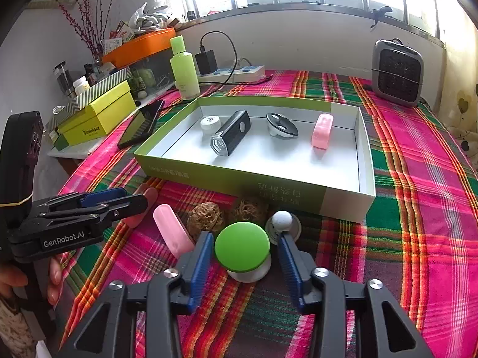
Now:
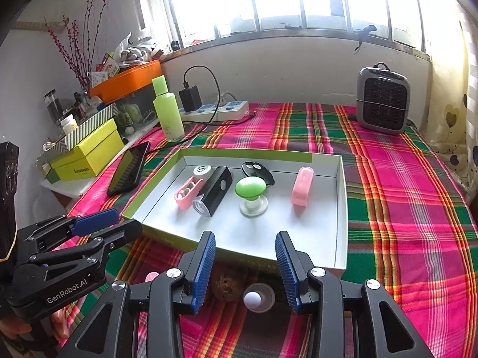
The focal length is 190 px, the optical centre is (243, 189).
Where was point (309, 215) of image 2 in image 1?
[330, 156]
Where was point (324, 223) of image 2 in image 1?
[345, 162]
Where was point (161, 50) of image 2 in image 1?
[177, 19]
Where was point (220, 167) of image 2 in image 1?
[239, 111]
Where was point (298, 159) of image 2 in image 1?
[317, 108]
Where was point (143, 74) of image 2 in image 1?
[159, 40]
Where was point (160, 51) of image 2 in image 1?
[176, 19]
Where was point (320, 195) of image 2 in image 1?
[340, 142]
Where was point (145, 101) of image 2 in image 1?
[159, 66]
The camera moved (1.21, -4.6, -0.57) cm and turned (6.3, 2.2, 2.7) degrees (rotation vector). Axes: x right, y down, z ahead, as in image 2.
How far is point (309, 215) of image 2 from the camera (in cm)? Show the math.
Match in image 1: (330, 156)
Lens distortion: too large to triangulate
Depth ≈ 19.8 cm
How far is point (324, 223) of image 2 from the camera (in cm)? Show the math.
Match in image 1: (345, 162)
Lens distortion: too large to triangulate
Depth ≈ 18.6 cm
